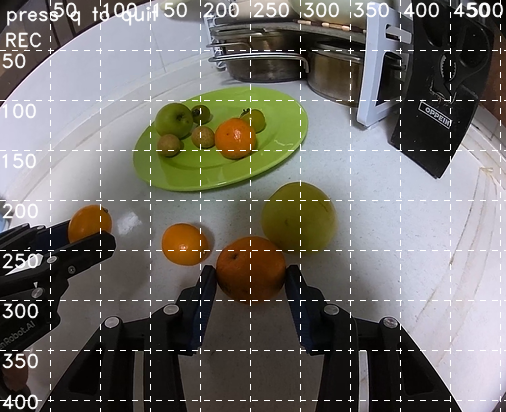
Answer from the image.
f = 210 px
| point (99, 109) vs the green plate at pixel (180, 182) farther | point (99, 109) |
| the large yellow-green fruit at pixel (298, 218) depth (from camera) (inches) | 4.5 |
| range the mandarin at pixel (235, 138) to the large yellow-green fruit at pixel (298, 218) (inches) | 4.3 |
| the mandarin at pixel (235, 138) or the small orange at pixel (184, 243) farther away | mandarin |
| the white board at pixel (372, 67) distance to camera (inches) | 6.0 |
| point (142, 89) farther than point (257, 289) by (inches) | 10.6 |
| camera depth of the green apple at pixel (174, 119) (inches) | 8.7 |
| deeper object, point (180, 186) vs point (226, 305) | point (180, 186) |
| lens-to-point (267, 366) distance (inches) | 4.0 |
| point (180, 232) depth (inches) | 5.5 |
